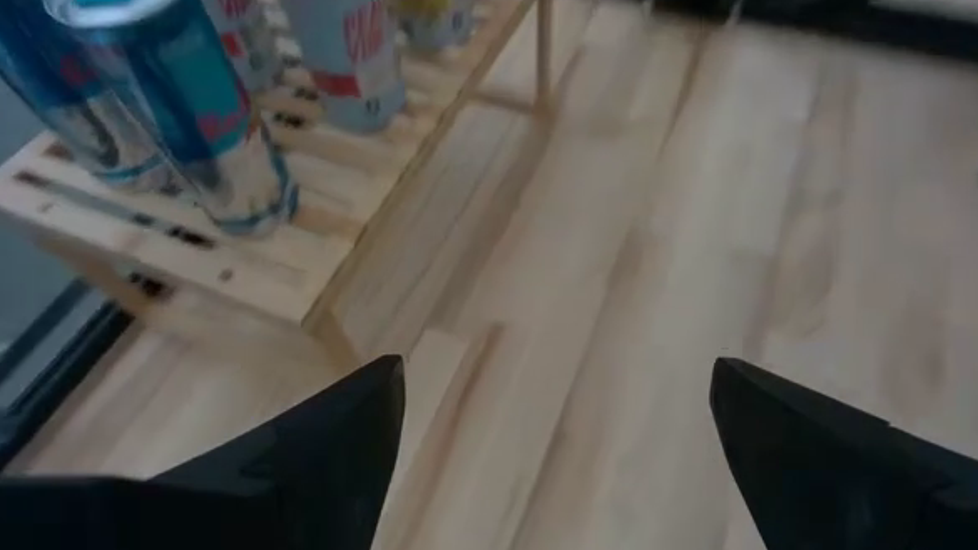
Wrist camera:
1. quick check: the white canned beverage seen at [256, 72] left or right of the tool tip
left
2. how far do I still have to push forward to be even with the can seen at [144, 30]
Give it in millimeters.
129
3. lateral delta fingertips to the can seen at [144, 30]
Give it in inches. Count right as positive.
-6.0
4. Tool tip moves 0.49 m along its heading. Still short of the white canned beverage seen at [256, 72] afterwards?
No
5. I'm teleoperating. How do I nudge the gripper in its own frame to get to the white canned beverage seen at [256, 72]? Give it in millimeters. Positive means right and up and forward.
(-188, 73, 294)
